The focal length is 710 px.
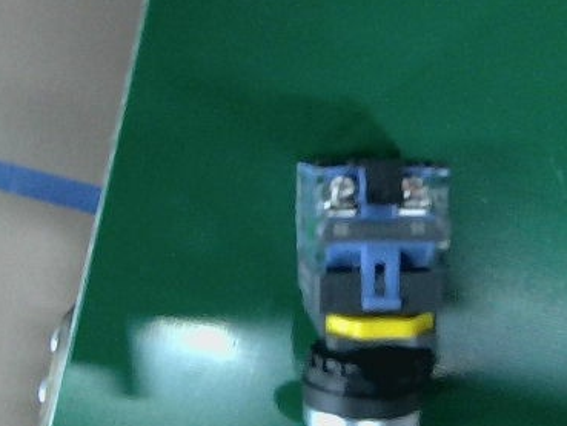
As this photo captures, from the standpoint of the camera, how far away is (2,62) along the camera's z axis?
24.5 cm

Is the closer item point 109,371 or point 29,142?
point 109,371

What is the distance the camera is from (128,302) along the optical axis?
0.611 ft

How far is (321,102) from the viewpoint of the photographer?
0.596ft

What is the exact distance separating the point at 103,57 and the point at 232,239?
99 mm

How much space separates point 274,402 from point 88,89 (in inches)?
4.99

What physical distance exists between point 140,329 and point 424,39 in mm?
105

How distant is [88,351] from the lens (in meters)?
0.187

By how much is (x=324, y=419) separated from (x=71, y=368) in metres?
0.068

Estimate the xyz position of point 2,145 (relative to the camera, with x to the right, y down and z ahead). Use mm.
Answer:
(-97, -23, 248)

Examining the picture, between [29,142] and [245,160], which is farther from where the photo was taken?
[29,142]

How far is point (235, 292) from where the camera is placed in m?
0.187

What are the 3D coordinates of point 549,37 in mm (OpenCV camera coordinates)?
(68, -45, 182)

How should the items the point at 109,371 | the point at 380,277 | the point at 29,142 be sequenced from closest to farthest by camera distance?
the point at 380,277 → the point at 109,371 → the point at 29,142

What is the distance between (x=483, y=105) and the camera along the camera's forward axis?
0.184 meters

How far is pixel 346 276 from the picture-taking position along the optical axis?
6.58 inches

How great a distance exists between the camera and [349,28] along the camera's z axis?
0.589 ft

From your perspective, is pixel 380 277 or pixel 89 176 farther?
pixel 89 176

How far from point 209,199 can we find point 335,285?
0.041 m

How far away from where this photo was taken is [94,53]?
0.246m

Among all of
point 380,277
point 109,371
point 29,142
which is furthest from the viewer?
point 29,142

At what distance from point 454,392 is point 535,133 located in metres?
0.074

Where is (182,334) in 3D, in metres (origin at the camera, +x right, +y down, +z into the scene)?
(-0.027, 0.032, 0.188)
